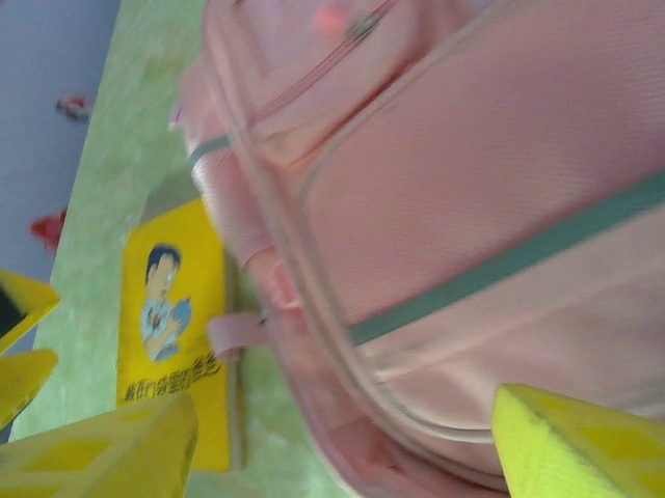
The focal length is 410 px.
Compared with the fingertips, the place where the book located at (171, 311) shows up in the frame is higher.
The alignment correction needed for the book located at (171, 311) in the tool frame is 13.8 centimetres left and 11.5 centimetres down.
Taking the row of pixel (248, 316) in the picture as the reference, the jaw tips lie below it.
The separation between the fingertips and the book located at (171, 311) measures 27.9 centimetres.
